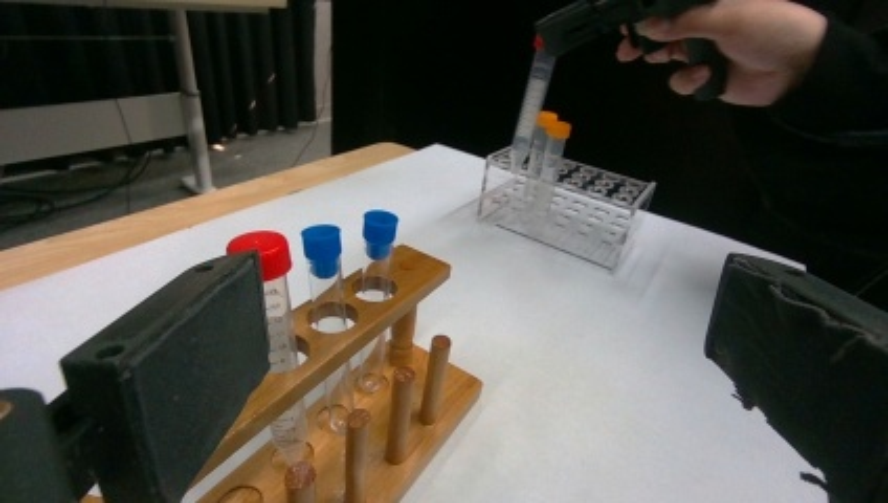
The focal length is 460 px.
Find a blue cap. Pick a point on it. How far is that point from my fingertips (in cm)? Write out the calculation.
Where the fingertips would meet: at (485, 278), depth: about 11.2 cm
Blue cap: at (321, 246), depth: about 18.7 cm
Forward = object depth - fingertip depth = 18.7 - 11.2 = 7.5 cm
Right of the fingertips: about -6.0 cm
Down from the fingertips: about -0.9 cm
Distance = sqrt(forward^2 + right^2 + down^2) = sqrt(7.5^2 + (-6.0)^2 + (-0.9)^2) = 9.6 cm
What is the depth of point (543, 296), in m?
0.39
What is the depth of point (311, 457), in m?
0.22
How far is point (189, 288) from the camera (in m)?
0.07
